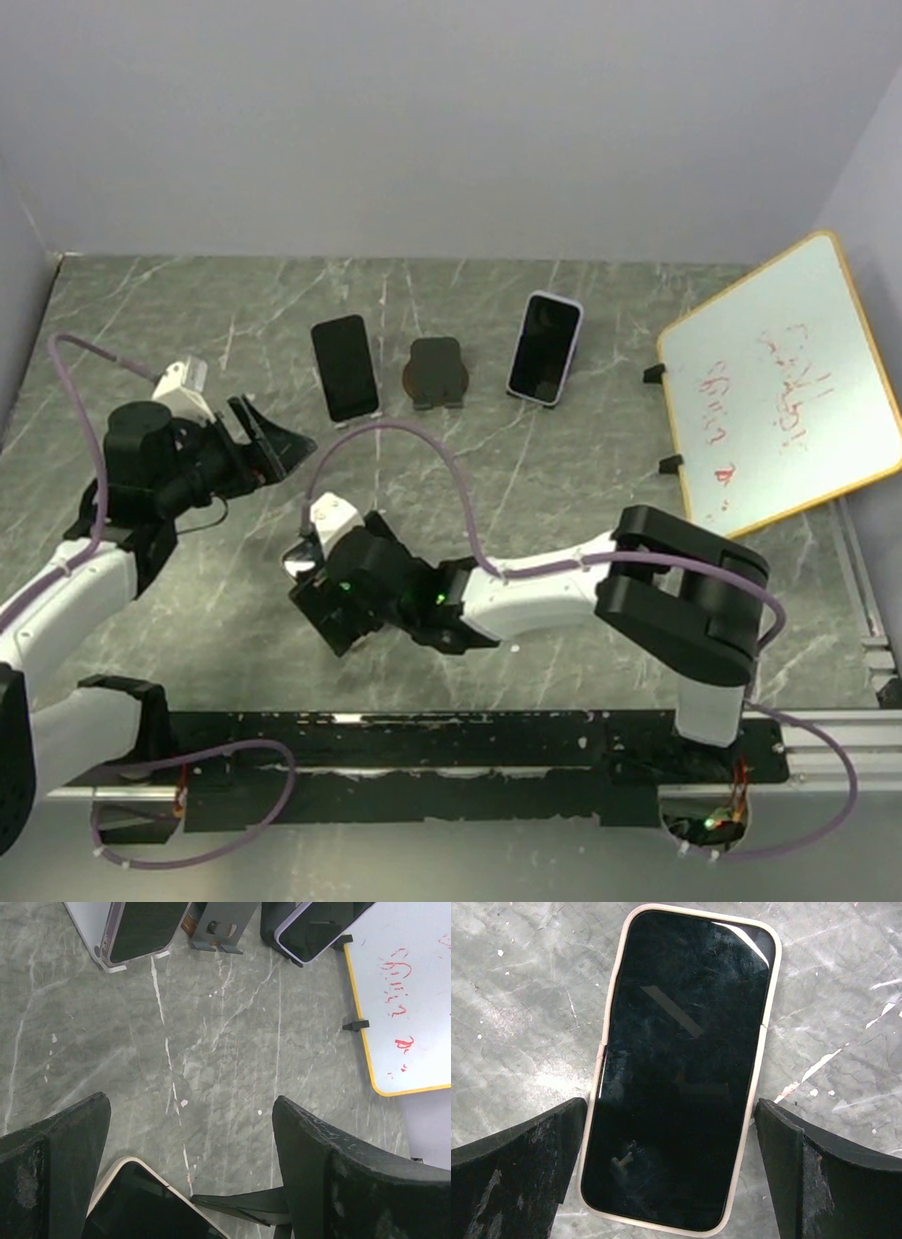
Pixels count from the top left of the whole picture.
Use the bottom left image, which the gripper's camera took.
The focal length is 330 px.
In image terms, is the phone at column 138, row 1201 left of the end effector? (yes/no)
Yes
